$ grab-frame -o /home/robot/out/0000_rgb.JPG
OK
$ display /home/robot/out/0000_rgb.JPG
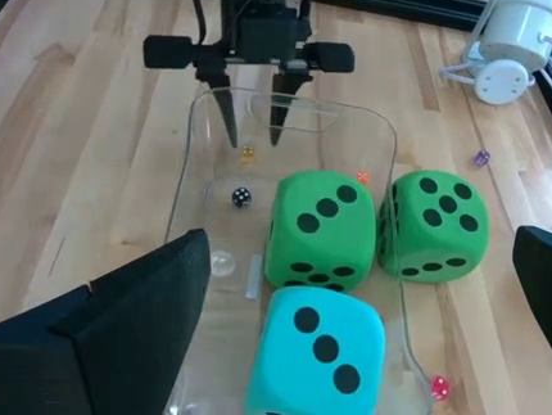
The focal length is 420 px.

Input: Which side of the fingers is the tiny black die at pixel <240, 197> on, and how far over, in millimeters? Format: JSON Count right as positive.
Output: {"right_mm": -97}
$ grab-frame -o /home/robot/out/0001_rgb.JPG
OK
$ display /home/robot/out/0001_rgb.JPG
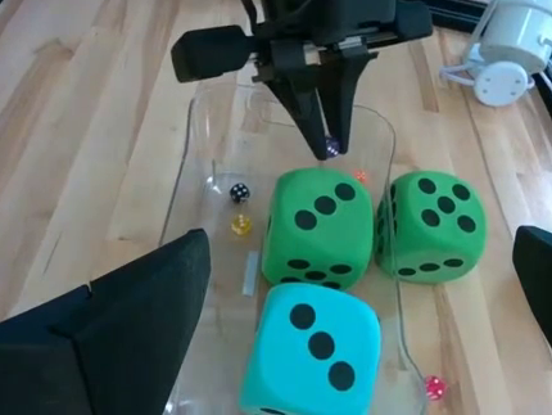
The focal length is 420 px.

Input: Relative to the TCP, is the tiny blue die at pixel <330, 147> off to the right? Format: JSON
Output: {"answer": false}
